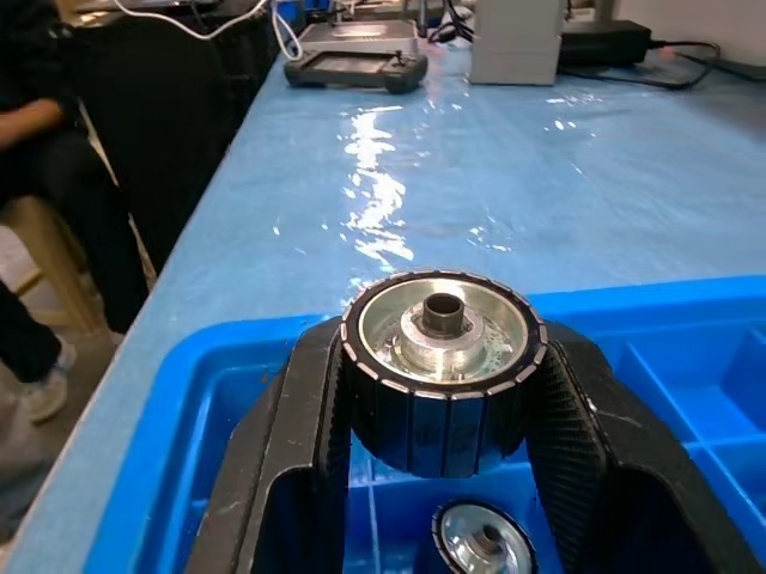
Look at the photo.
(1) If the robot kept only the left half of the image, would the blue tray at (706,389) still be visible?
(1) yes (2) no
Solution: (2)
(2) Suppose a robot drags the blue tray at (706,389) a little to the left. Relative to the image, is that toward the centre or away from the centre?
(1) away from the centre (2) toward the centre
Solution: (2)
